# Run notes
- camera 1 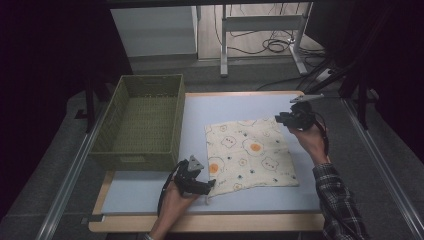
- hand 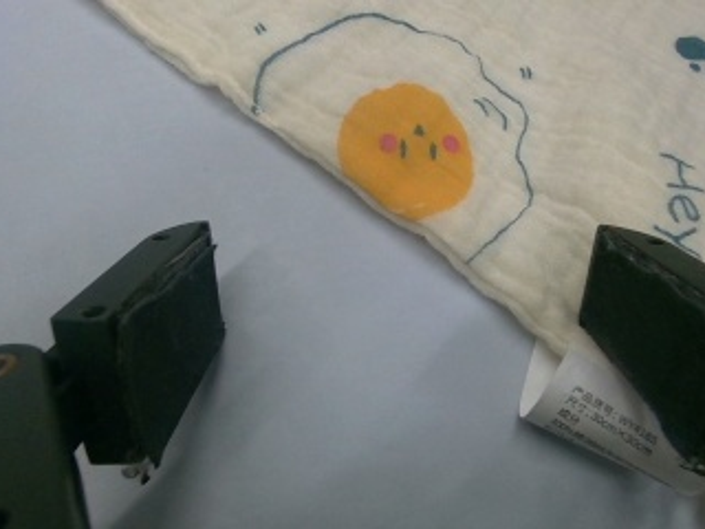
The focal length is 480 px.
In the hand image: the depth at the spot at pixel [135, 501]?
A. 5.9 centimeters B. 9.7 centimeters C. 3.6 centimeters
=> B
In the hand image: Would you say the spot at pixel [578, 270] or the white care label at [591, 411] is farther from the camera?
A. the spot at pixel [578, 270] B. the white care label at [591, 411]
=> A
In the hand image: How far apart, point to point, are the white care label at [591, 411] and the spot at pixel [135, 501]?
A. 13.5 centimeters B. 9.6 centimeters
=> B
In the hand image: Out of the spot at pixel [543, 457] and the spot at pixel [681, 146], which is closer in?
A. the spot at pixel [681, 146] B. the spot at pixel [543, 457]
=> B
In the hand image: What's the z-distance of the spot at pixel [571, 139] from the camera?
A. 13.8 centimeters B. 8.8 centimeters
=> A
